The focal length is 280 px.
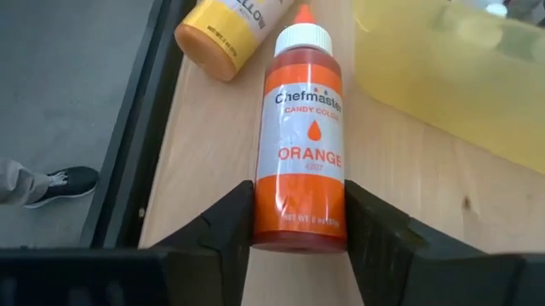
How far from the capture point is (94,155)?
1.126 m

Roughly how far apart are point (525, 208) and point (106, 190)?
18.9cm

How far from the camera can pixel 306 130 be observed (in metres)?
0.092

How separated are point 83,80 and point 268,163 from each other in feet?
4.965

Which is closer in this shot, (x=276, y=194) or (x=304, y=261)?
(x=276, y=194)

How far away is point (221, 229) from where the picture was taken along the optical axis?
2.63 inches

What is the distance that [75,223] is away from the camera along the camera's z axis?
100.4 cm

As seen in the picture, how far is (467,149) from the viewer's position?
0.405ft

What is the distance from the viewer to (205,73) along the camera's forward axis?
0.518 feet

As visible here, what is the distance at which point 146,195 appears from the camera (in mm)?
141

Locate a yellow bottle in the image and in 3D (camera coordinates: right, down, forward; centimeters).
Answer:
(226, 34), at (-2.1, -5.5, 12.9)

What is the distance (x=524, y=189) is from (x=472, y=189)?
21 millimetres

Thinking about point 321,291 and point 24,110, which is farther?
point 24,110

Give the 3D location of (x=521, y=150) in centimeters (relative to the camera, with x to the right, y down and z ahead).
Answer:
(10.0, 0.0, 10.9)

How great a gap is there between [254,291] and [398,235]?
0.241 feet

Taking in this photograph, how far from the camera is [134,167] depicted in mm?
140

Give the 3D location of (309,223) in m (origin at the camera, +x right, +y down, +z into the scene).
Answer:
(0.011, 0.021, 0.079)

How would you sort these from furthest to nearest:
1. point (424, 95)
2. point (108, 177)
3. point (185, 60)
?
point (185, 60), point (108, 177), point (424, 95)
